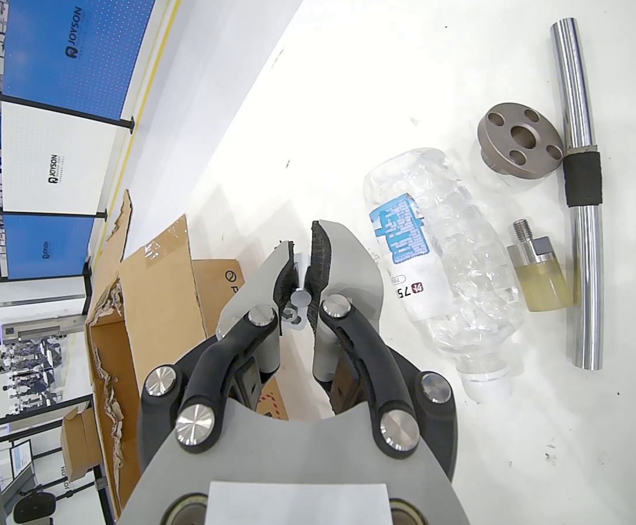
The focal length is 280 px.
**What is the distance between the camera and pixel 127,10, in centimetres?**
Around 180 cm

**Give me the depth of pixel 345,186. Use centimetres.**
Around 30 cm

**farther from camera: pixel 111,464 than pixel 63,355?**
No

**Judging from the image, how far is pixel 197,17 from pixel 429,394, in centimetres?**
Around 247 cm

**Give the depth of pixel 197,17 relative to the camera. Use centimetres.**
Around 166 cm

**How far apart, point to point, are pixel 127,10 and pixel 345,186, in centimetres?**
Around 281 cm

